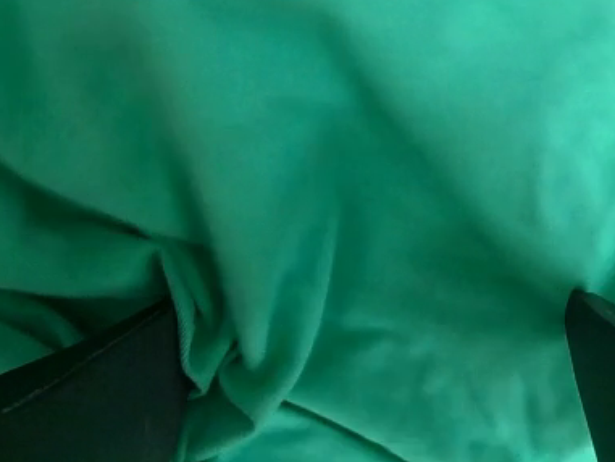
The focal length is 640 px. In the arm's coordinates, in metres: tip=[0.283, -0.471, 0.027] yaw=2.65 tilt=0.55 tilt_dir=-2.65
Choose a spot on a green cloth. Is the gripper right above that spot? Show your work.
Green cloth: at (368, 92)
Spot straight below the gripper: (381, 304)
Error right in the picture ≈ -0.005 m
Error up in the picture ≈ 0.052 m
Picture right, in the arm's axes = (cos(yaw), sin(yaw)) = (cos(2.65), sin(2.65)) = (-0.882, 0.472)
Picture up, in the arm's axes = (-sin(yaw), cos(yaw)) = (-0.472, -0.882)
Move = error right * picture right + error up * picture up = -0.005 * (-0.882, 0.472) + 0.052 * (-0.472, -0.882) = (-0.020, -0.048) m
Target = tip + move = (0.283, -0.471) + (-0.020, -0.048) = (0.263, -0.519) m
Distance to move = sqrt((-0.020)^2 + (-0.048)^2) = 0.052 m
Lined up (within 0.02 m)? 0.052 >= 0.02, so no
